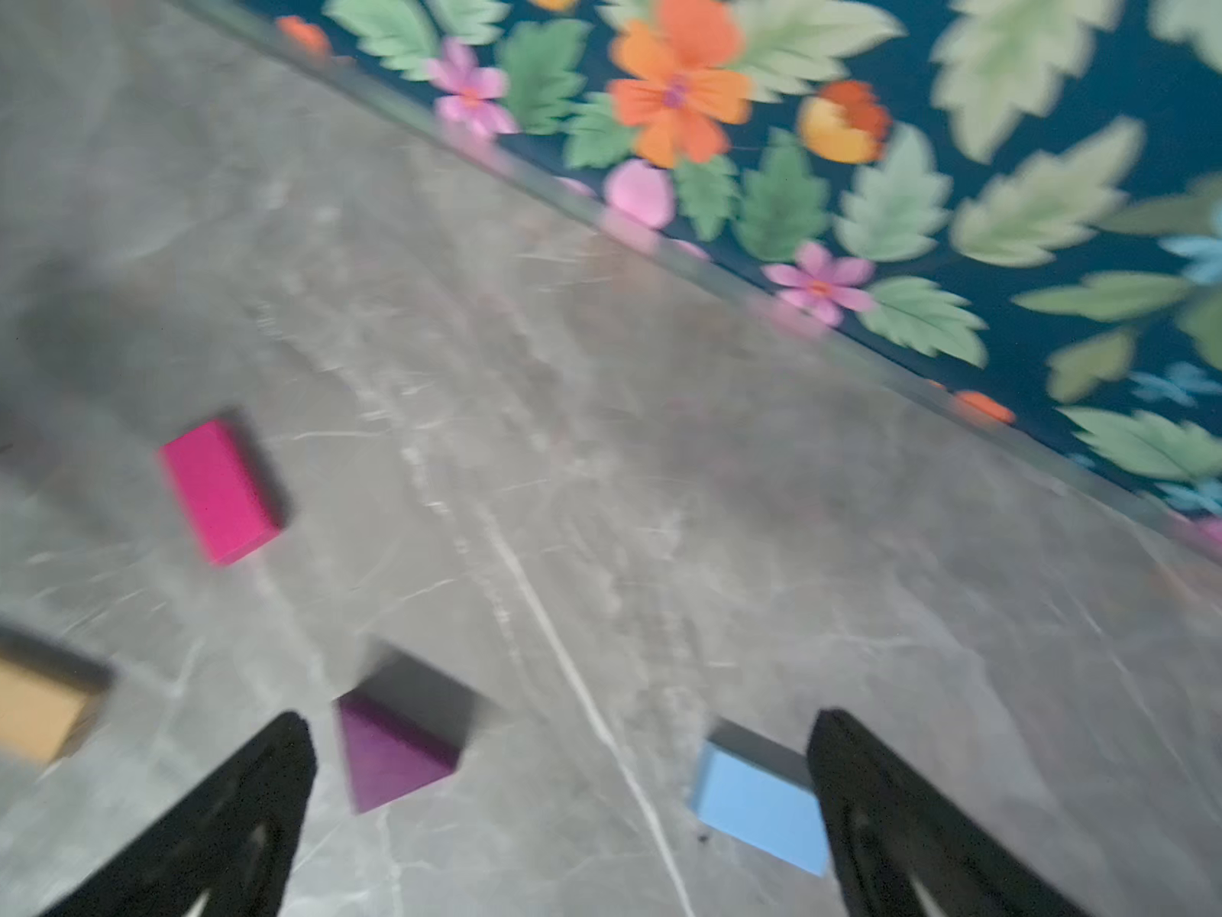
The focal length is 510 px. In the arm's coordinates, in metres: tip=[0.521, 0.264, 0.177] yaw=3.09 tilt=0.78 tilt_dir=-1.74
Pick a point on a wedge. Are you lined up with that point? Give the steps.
Wedge: at (398, 754)
Going straight down, the gripper lands at: (501, 675)
Gap right in the image: about -0.043 m
Gap up in the image: about -0.025 m
Image right, in the arm's axes = (cos(yaw), sin(yaw)) = (cos(3.09), sin(3.09)) = (-0.999, 0.052)
Image up, in the arm's axes = (-sin(yaw), cos(yaw)) = (-0.052, -0.999)
Move = gap right * image right + gap up * image up = -0.043 * (-0.999, 0.052) + (-0.025) * (-0.052, -0.999) = (0.044, 0.023) m
Goal = tip + move = (0.521, 0.264) + (0.044, 0.023) = (0.565, 0.287) m
Length of the move = sqrt(0.044^2 + 0.023^2) = 0.050 m
Lined up (within 0.02 m)? 0.050 >= 0.02, so no
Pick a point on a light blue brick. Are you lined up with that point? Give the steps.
Light blue brick: at (757, 800)
Going straight down, the gripper lands at: (501, 675)
Gap right in the image: about 0.117 m
Gap up in the image: about -0.048 m
Image right, in the arm's axes = (cos(yaw), sin(yaw)) = (cos(3.09), sin(3.09)) = (-0.999, 0.052)
Image up, in the arm's axes = (-sin(yaw), cos(yaw)) = (-0.052, -0.999)
Move = gap right * image right + gap up * image up = 0.117 * (-0.999, 0.052) + (-0.048) * (-0.052, -0.999) = (-0.114, 0.054) m
Goal = tip + move = (0.521, 0.264) + (-0.114, 0.054) = (0.407, 0.318) m
Length of the move = sqrt((-0.114)^2 + 0.054^2) = 0.126 m
Lined up (within 0.02 m)? 0.126 >= 0.02, so no
